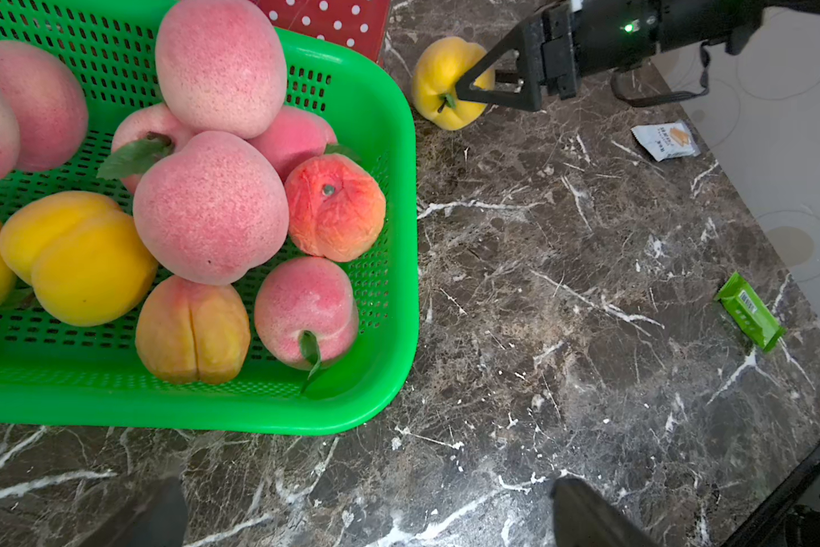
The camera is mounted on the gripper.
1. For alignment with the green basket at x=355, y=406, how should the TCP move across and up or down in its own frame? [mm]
6 millimeters left and 71 millimeters down
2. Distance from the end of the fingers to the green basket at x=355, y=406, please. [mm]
roughly 125 millimeters
